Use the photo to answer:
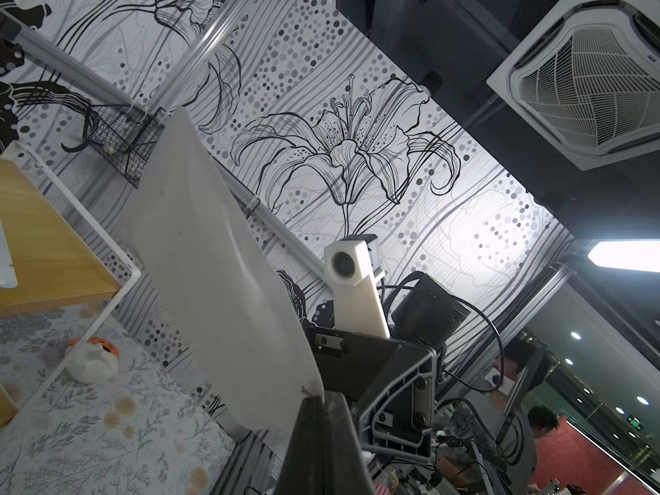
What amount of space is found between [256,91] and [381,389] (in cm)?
78.0

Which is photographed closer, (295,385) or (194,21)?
(295,385)

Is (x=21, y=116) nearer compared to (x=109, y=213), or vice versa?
(x=21, y=116)

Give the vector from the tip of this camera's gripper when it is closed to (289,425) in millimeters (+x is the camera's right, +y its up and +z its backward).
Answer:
(-11, -9, -6)

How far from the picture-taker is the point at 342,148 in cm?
74.0

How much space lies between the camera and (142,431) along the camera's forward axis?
0.544 metres

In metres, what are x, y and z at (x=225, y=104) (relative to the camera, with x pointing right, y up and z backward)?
(-0.284, 0.362, -0.743)

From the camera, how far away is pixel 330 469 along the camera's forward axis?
2.44 inches

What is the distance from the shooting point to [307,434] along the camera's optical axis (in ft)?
0.241

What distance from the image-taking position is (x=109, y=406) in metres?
0.528

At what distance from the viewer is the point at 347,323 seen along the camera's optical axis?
24.6 cm

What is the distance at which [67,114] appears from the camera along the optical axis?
1.894ft

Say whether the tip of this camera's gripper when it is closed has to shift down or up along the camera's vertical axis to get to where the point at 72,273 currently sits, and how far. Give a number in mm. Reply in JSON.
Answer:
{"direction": "up", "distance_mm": 28}

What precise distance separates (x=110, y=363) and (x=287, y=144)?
60.7cm

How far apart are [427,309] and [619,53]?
208.8 cm

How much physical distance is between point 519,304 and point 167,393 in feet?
2.944

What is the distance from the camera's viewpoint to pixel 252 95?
2.434 feet

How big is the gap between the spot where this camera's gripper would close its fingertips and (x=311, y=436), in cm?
2.2

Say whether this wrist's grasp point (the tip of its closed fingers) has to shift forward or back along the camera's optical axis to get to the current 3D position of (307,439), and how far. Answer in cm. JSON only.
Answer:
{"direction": "back", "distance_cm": 2.3}

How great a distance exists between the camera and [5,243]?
8.07 inches

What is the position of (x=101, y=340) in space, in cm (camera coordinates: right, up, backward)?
(-46.9, -17.8, -54.9)

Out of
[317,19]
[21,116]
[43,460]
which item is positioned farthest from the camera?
[317,19]

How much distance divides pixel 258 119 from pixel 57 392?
69.1 cm

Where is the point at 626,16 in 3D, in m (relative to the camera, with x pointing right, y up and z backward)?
(1.392, 1.020, -1.377)

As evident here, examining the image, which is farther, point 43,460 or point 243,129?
point 243,129

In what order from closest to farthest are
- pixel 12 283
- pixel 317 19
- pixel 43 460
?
pixel 12 283 < pixel 43 460 < pixel 317 19

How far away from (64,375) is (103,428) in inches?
4.81
